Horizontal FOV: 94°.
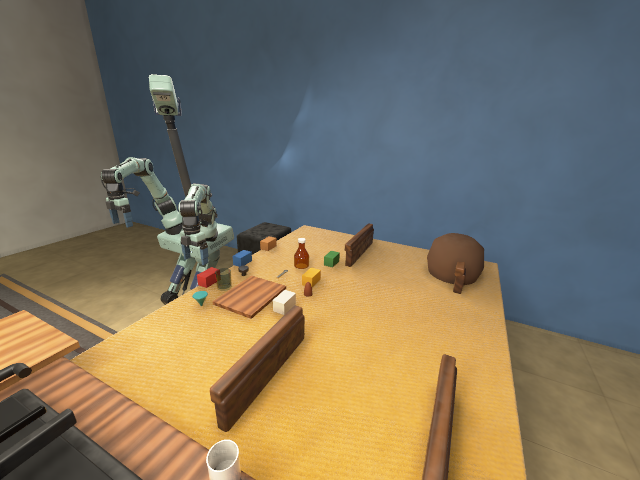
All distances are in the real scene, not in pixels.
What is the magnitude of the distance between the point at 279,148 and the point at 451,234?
1965mm

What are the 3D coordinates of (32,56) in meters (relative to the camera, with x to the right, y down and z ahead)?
(-3.138, -2.003, 3.249)

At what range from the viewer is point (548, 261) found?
2276mm

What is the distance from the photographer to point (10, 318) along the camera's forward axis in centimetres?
101.5

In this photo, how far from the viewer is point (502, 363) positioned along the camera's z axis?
42.68 inches

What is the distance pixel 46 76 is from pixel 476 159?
4615mm

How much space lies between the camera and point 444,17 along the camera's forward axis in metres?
2.078

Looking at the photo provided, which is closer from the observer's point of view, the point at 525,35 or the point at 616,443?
the point at 616,443

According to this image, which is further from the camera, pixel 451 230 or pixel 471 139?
pixel 451 230

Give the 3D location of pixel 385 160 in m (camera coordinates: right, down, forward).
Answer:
(0.567, -0.688, 2.575)

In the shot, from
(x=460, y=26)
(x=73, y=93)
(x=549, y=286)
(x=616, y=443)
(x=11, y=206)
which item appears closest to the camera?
(x=616, y=443)

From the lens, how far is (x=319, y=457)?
2.504 ft

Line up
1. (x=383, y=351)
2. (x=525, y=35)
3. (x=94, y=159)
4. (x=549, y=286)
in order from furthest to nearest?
1. (x=94, y=159)
2. (x=549, y=286)
3. (x=525, y=35)
4. (x=383, y=351)

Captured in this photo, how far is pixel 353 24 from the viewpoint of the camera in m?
2.345

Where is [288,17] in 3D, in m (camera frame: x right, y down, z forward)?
(-0.270, -1.906, 2.549)

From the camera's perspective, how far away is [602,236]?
2.081 metres

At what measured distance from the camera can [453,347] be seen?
1154 mm

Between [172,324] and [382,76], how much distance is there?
90.35 inches

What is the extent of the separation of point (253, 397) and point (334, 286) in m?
0.739

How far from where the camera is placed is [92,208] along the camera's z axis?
4.067 m

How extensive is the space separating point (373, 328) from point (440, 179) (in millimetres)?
1651

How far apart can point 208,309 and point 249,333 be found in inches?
10.43

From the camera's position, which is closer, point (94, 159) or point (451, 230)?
point (451, 230)
